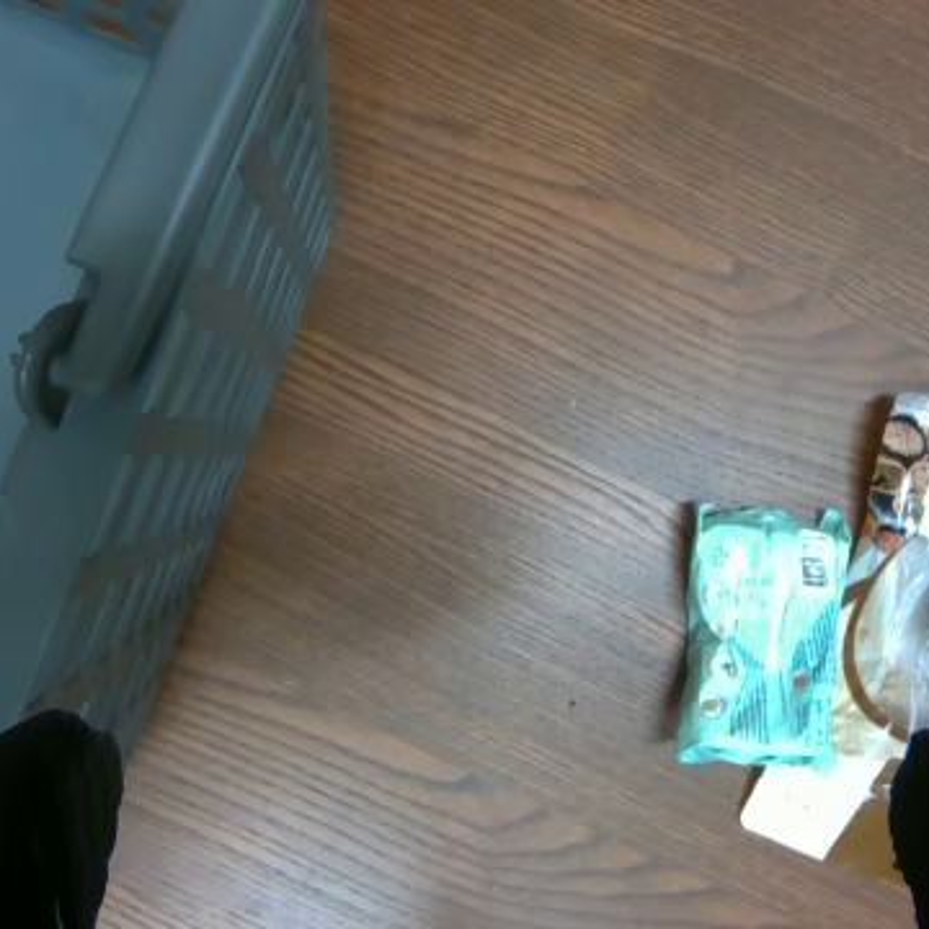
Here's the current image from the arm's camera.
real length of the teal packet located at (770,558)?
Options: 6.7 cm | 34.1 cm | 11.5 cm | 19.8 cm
11.5 cm
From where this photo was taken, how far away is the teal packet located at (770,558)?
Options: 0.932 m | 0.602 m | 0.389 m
0.389 m
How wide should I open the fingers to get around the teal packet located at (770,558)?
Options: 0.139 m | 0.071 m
0.071 m
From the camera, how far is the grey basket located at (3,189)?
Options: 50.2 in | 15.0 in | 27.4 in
15.0 in
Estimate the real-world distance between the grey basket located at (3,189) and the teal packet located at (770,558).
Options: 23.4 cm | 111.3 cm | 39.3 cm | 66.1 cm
39.3 cm
